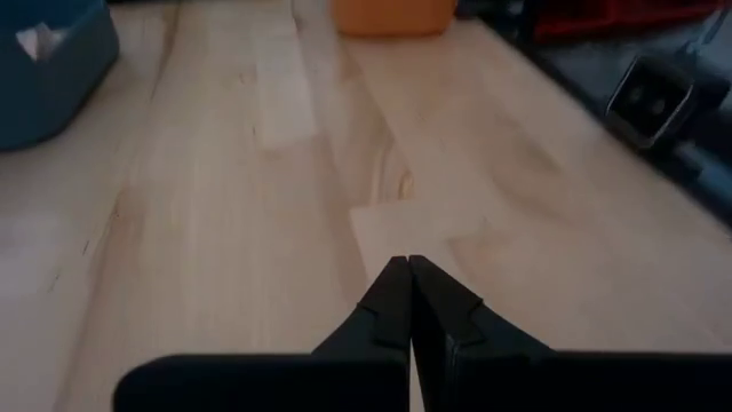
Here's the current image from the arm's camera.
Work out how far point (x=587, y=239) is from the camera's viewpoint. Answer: Looks like 7.8in.
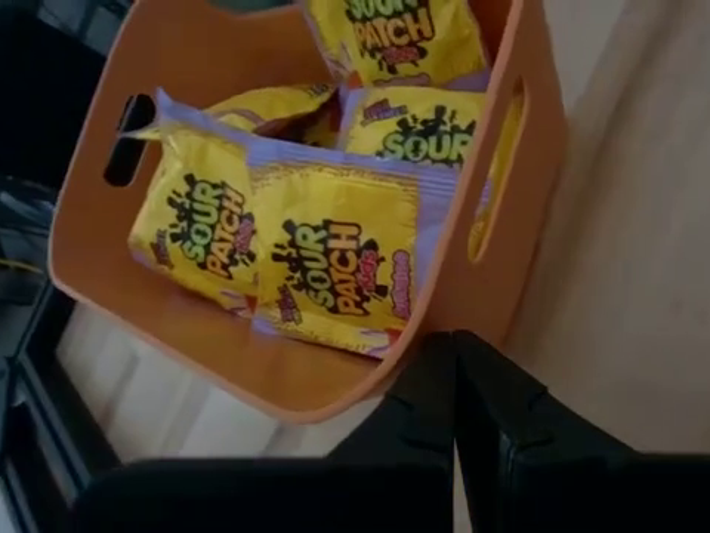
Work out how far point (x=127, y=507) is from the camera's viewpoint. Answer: Looks like 1.5in.
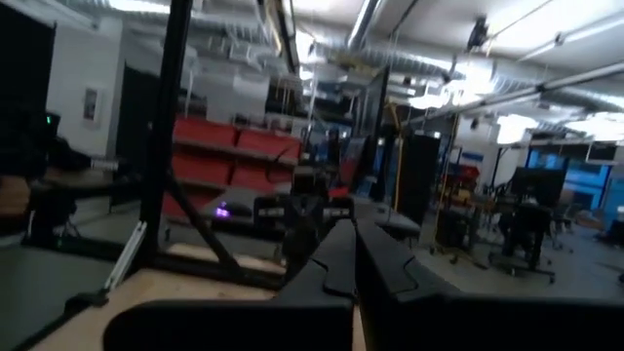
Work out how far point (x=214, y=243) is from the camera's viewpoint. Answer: Looks like 29.1in.
